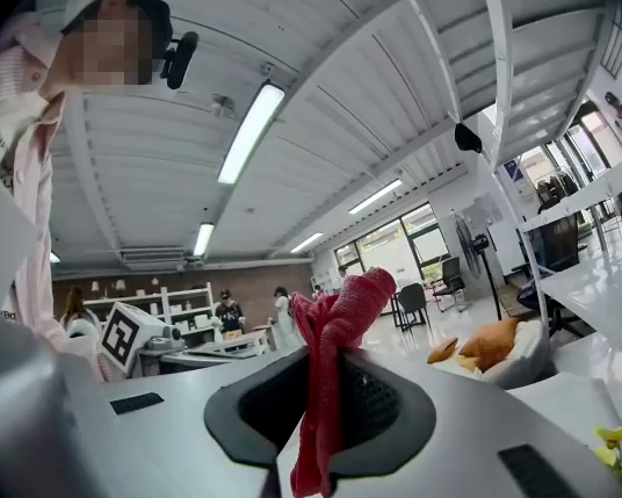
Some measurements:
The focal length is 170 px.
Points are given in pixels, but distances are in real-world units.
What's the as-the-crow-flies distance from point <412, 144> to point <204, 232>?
As the crow flies, point <412, 144> to point <204, 232> is 331 cm.
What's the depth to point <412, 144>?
Relative to the camera, point <412, 144> sits at a depth of 209 cm.
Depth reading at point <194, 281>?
The distance between the lens and point <194, 281> is 345 cm.
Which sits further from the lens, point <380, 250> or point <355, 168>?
As for point <355, 168> and point <380, 250>, the farther away is point <380, 250>.
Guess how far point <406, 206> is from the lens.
Point <406, 206> has a depth from the camera of 366 cm.
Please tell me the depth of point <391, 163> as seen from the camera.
The depth at point <391, 163> is 235 cm.
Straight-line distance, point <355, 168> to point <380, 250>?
The distance from point <355, 168> to point <380, 250> is 225 cm.
